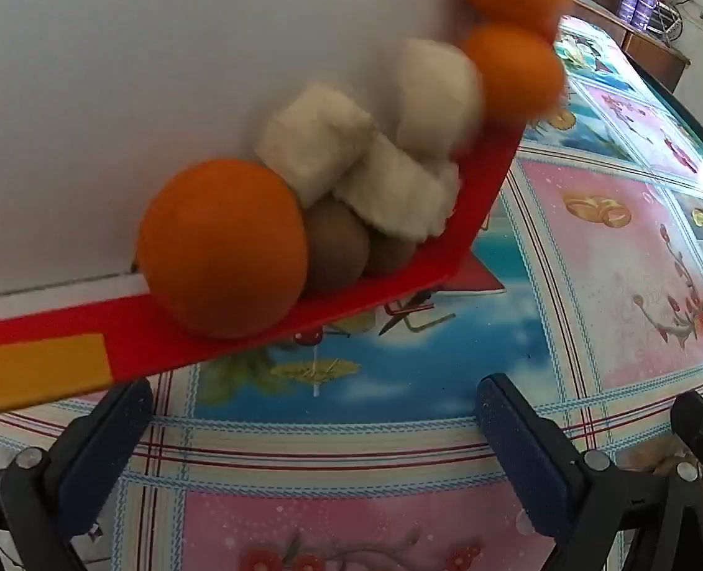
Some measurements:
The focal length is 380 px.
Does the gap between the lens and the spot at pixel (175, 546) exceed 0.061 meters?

yes

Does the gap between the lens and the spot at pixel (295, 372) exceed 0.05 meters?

yes

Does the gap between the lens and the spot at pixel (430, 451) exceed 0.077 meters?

yes

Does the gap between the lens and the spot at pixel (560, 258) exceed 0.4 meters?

no

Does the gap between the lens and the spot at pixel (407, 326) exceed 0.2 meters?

no

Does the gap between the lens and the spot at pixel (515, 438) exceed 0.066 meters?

yes

